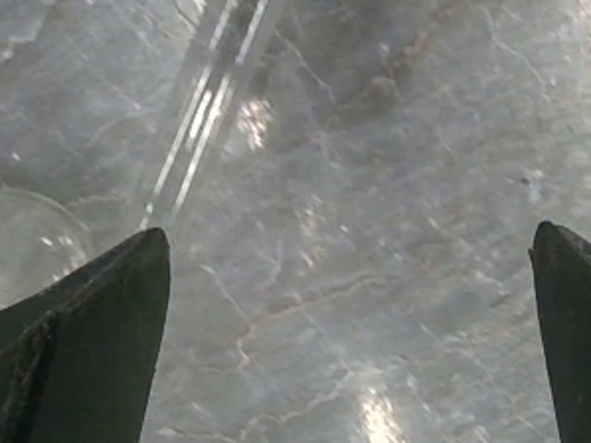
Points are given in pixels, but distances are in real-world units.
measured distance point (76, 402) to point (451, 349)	16.1 centimetres
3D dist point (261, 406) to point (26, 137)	11.3 centimetres
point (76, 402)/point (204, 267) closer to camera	point (76, 402)
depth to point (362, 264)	23.4 centimetres
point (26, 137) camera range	22.2 centimetres
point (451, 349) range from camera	24.6 centimetres
